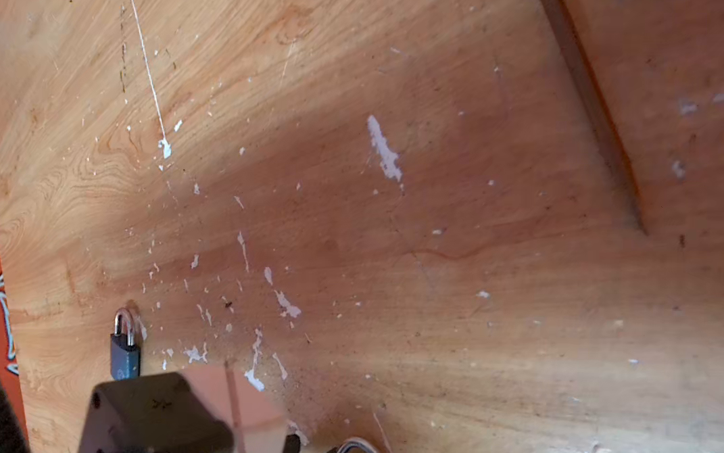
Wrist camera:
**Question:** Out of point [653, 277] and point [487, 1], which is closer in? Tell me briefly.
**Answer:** Measured from the camera, the closer of point [653, 277] and point [487, 1] is point [653, 277].

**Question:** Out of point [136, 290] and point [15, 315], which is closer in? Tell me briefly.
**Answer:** Measured from the camera, the closer of point [136, 290] and point [15, 315] is point [136, 290].

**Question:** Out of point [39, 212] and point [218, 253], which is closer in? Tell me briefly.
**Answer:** Measured from the camera, the closer of point [39, 212] and point [218, 253] is point [218, 253].

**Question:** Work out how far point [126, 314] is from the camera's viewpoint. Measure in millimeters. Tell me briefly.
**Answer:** The distance between the lens and point [126, 314] is 344 mm.

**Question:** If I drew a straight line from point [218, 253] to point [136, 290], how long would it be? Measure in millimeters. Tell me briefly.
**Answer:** The 3D distance between point [218, 253] and point [136, 290] comes to 122 mm.

